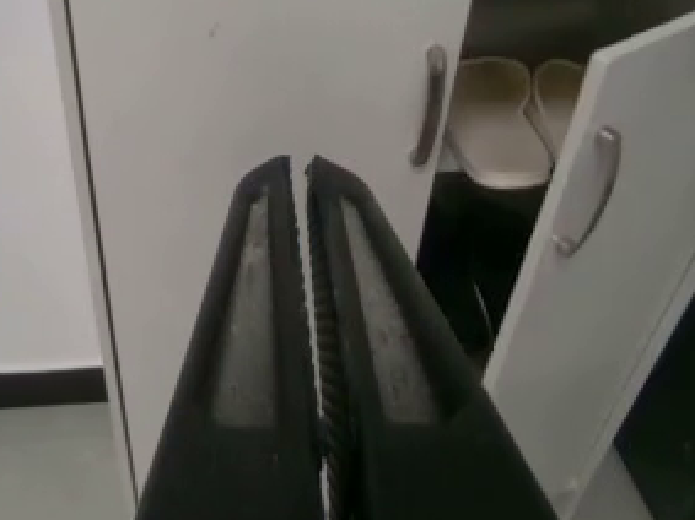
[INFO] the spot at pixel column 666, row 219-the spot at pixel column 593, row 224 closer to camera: the spot at pixel column 593, row 224
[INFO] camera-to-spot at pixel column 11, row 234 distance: 80.6 cm
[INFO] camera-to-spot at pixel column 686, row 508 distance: 93.8 cm
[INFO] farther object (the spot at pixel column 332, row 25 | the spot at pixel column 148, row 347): the spot at pixel column 148, row 347
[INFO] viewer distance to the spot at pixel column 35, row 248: 82.6 cm
